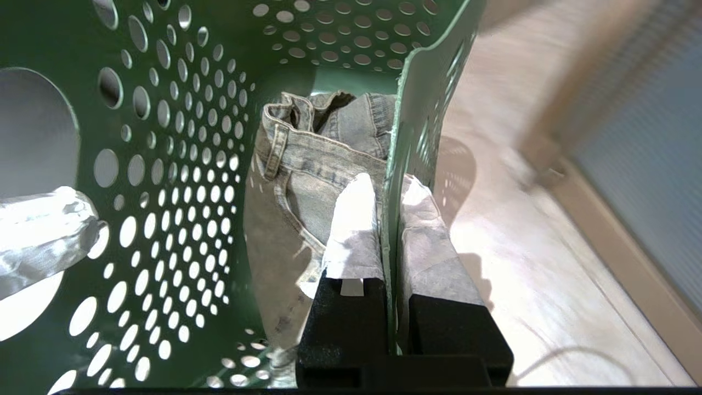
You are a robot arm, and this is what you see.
- the point at (184, 305) depth value: 0.26 m
- the point at (163, 346) camera distance: 0.23 m
- d(the point at (89, 341), the point at (184, 305)): 0.07 m
- sensor-to-point at (146, 161) distance: 0.22 m
- the point at (89, 341) depth: 0.19 m
- depth at the point at (130, 56): 0.21 m
